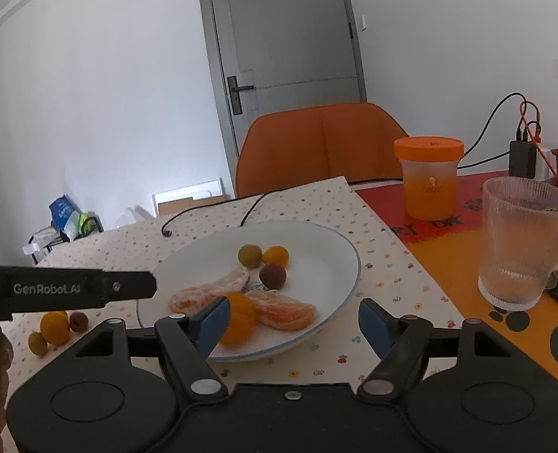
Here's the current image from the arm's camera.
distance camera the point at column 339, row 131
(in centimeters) about 74.7 centimeters
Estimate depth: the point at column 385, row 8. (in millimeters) about 1027 millimeters
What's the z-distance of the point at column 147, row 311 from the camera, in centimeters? about 23.4 centimeters
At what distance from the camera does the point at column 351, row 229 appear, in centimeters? about 37.9 centimeters
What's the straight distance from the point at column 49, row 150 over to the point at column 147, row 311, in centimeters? about 210.0 centimeters
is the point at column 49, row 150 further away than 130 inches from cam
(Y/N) N
